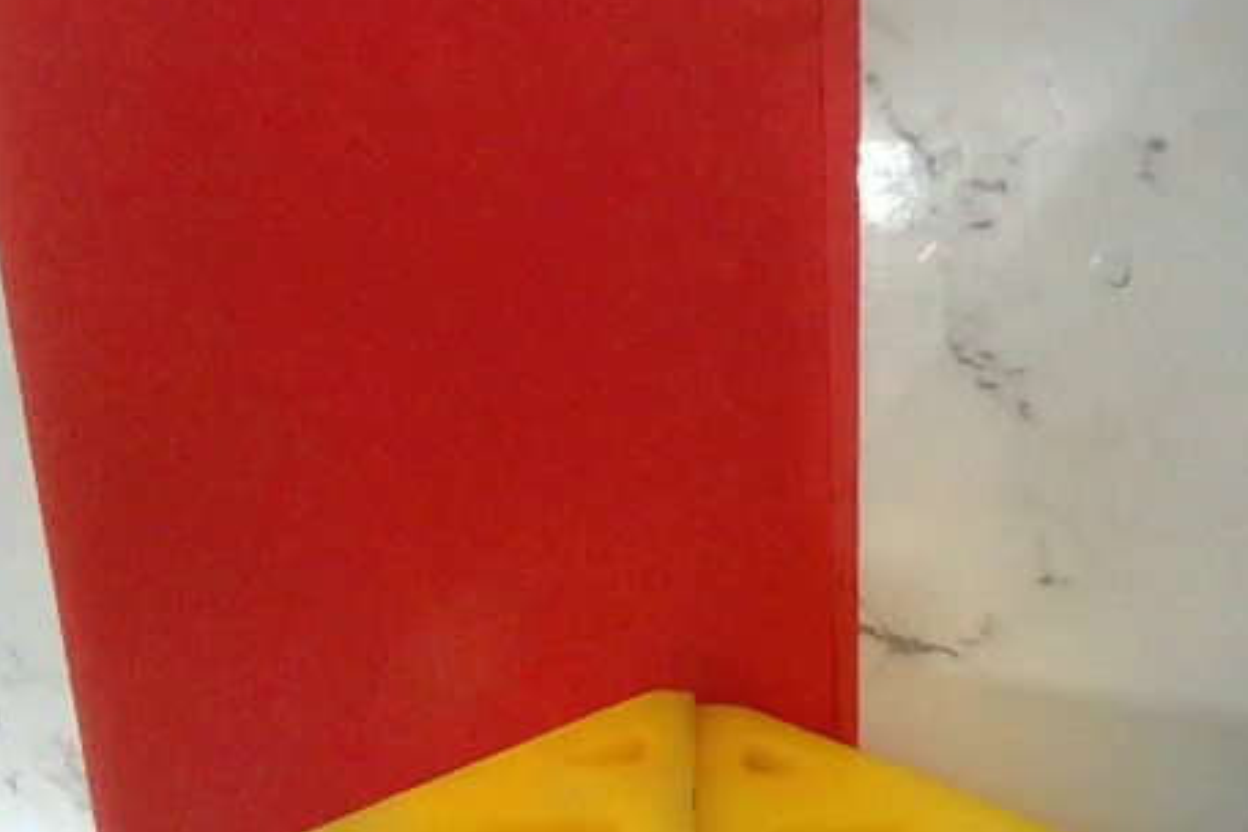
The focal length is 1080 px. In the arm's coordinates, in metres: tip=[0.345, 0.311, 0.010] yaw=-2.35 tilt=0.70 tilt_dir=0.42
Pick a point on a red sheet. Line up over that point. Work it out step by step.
Red sheet: pixel (411, 15)
Where the gripper would land: (704, 750)
Offset right in the image ≈ -0.026 m
Offset up in the image ≈ 0.062 m
Image right, in the arm's axes = (cos(yaw), sin(yaw)) = (cos(-2.35), sin(-2.35)) = (-0.703, -0.711)
Image up, in the arm's axes = (-sin(yaw), cos(yaw)) = (0.711, -0.703)
Move = offset right × image right + offset up × image up = -0.026 × (-0.703, -0.711) + 0.062 × (0.711, -0.703) = (0.062, -0.025) m
New position = tip + move = (0.345, 0.311) + (0.062, -0.025) = (0.407, 0.286) m
Length of the move = √(0.062² + (-0.025)²) = 0.067 m
Lined up to begin with (within 0.02 m)? 0.067 ≥ 0.02, so no
